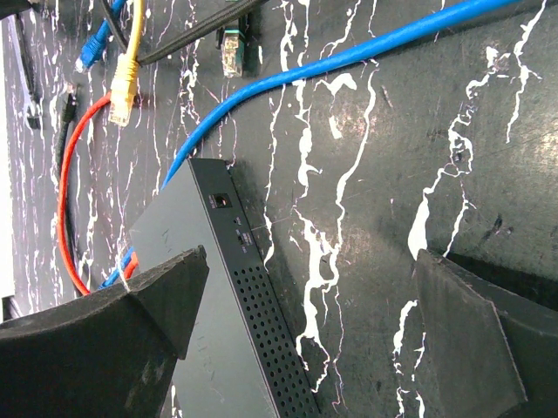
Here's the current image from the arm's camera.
### fingertips to the yellow plug @ (123, 87) under 470mm? (Y/N)
Y

